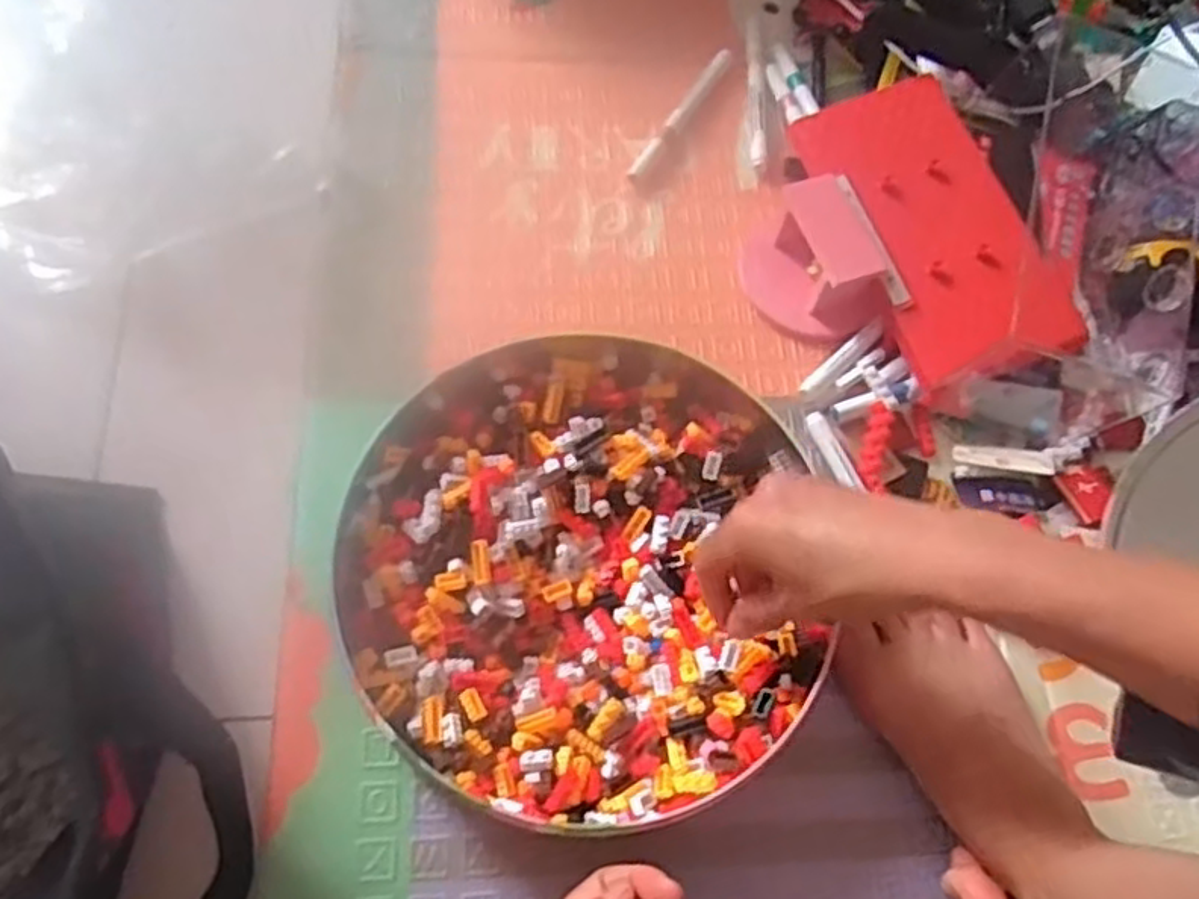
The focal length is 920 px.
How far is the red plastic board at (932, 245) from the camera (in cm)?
57.1
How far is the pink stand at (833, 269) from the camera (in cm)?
56.9
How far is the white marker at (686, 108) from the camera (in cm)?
62.9
